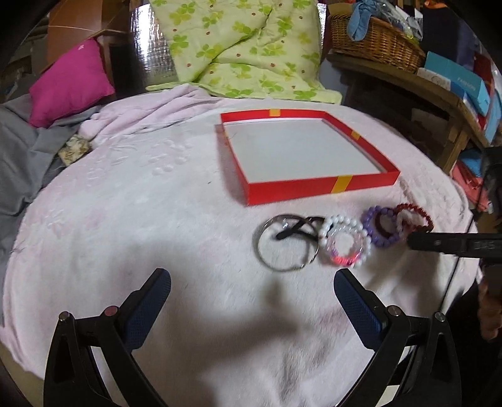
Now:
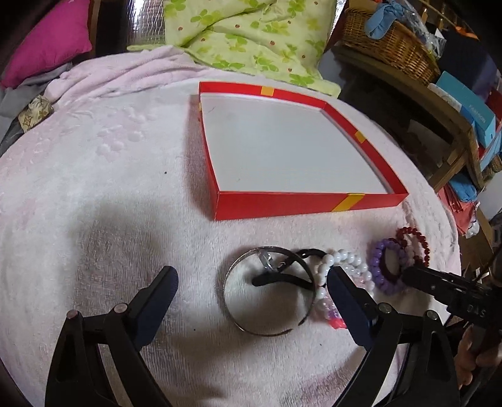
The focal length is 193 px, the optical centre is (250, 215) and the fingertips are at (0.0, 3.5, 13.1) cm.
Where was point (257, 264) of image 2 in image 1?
[279, 228]
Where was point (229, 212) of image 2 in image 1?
[258, 197]
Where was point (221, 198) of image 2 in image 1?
[251, 187]
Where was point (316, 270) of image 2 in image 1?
[320, 228]
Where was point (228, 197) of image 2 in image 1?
[256, 186]
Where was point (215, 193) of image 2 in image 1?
[246, 186]
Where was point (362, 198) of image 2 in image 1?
[353, 178]
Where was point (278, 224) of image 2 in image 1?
[291, 203]
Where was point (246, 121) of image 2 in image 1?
[261, 139]
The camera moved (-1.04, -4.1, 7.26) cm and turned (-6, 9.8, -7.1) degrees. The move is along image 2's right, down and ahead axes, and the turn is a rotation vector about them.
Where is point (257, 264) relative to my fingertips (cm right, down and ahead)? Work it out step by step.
Match in image 1: (279, 228)
Lens distortion: small
Corrected for the turn = (279, 228) rotated by (6, -9.8, 7.1) degrees = (245, 209)
Disparity in y = 209 - 264 = -55 px
Pixels from centre = 209 - 215 = -6 px
Depth = (focal length * move down - pixels from centre * move ahead) / disparity = (193 * (-4.1) - (-6) * 7.26) / (-55) = (-791.3 - (-43.56)) / (-55) = -747.74 / (-55) = 13.6 cm
Right of the camera = (x - centre x) * depth / focal length = (257 - 250) * 13.6 / 193 = 0.5 cm
Down from the camera = (y - centre y) * depth / focal length = (264 - 215) * 13.6 / 193 = 3.5 cm
From the fingertips = (right, down, depth) - fingertips = (0.5, 3.5, 13.6) - (0.0, 3.5, 13.1) = (0.5, 0.0, 0.5) cm
Between the fingers? yes
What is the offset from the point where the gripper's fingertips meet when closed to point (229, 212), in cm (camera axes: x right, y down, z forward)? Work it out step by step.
Match in image 1: (258, 197)
Lens distortion: small
Corrected for the turn = (258, 197) rotated by (6, -9.8, 7.1) degrees = (228, 175)
Disparity in y = 175 - 212 = -37 px
Pixels from centre = 175 - 215 = -40 px
Depth = (focal length * move down - pixels from centre * move ahead) / disparity = (193 * (-4.1) - (-40) * 7.26) / (-37) = (-791.3 - (-290.4)) / (-37) = -500.9 / (-37) = 13.5 cm
Right of the camera = (x - centre x) * depth / focal length = (229 - 250) * 13.5 / 193 = -1.5 cm
Down from the camera = (y - centre y) * depth / focal length = (212 - 215) * 13.5 / 193 = -0.2 cm
From the fingertips = (right, down, depth) - fingertips = (-1.5, -0.2, 13.5) - (0.0, 3.5, 13.1) = (-1.5, -3.7, 0.4) cm
Between the fingers? no
